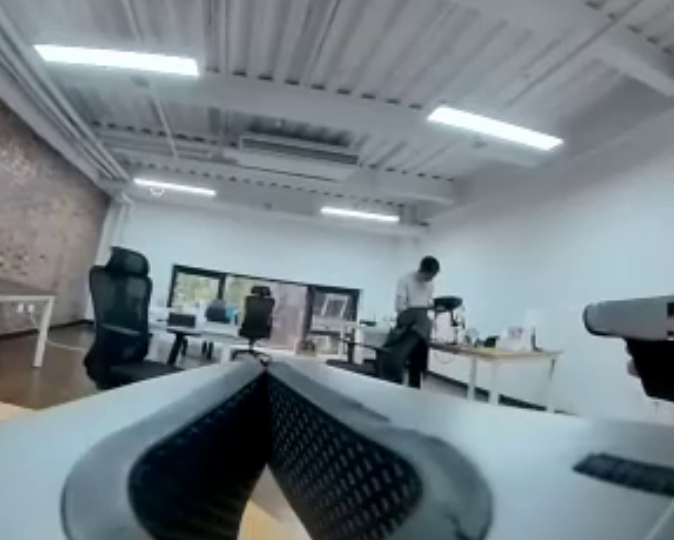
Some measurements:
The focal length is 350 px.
**Question:** Estimate the camera's range to the point at (282, 264). Answer in centimeters. Number only.
**Answer:** 564

**Question:** is the camera less than 200cm away from the point at (546, 297)
**Answer:** no

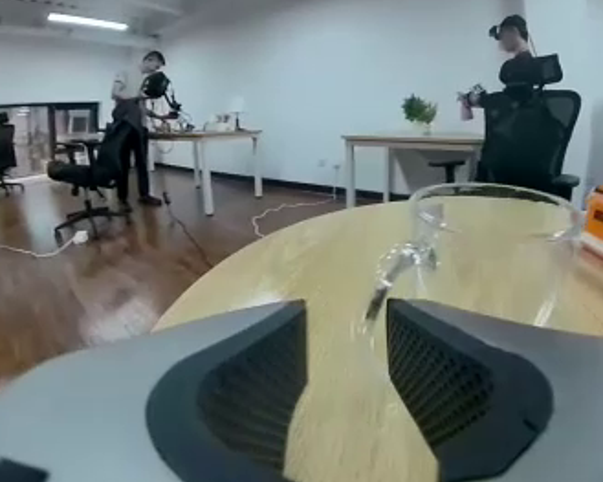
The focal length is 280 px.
**Question:** Estimate the camera's range to the point at (134, 77). Answer in centimeters. Number only.
**Answer:** 231

**Question:** is the camera less than 100cm away from the point at (418, 66)
**Answer:** no

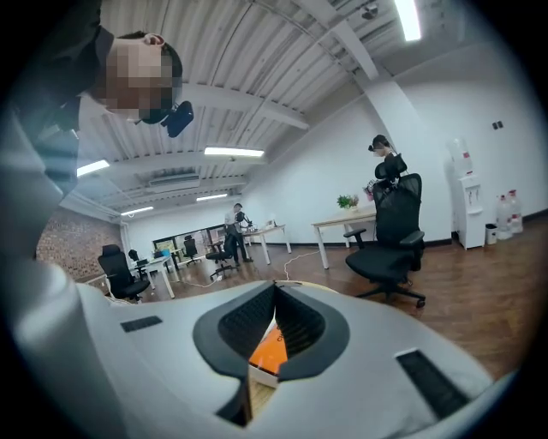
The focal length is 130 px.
**Question:** Estimate the camera's range to the point at (191, 261). Answer in centimeters. Number only.
**Answer:** 472

**Question:** is the camera less than 400cm away from the point at (252, 274)
**Answer:** yes

